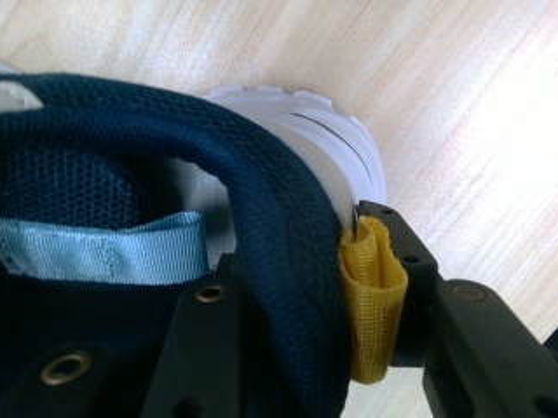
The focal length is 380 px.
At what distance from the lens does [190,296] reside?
2.86 inches

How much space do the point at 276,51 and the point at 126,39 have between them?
0.180ft

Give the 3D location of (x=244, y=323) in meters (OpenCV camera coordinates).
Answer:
(-0.006, 0.021, 0.068)

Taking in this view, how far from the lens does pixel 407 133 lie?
0.155 meters

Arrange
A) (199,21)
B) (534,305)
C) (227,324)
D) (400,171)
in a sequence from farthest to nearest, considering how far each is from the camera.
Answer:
(534,305)
(400,171)
(199,21)
(227,324)

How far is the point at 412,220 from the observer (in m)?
0.165

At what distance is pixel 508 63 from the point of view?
5.90 inches

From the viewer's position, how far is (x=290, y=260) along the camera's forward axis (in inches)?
2.82

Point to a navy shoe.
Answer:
(88,175)

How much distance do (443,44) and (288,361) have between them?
13.6 centimetres

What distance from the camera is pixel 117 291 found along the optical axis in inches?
3.93

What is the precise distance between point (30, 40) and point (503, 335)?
0.546 ft

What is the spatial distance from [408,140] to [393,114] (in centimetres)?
1.3

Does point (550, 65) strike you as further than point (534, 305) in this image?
No

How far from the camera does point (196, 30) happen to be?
13.9 cm

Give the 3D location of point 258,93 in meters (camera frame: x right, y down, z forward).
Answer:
(-0.008, -0.044, 0.144)

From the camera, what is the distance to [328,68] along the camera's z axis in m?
0.146

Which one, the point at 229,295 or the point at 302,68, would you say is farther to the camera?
the point at 302,68
